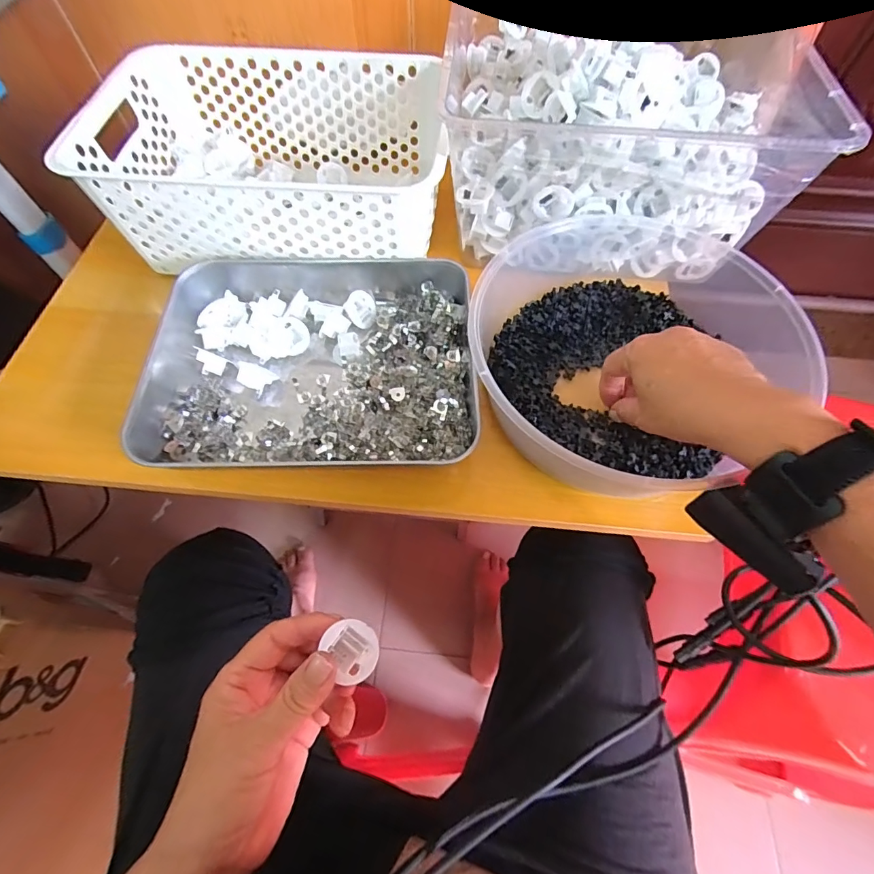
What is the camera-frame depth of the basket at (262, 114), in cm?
41.3
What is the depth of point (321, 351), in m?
0.351
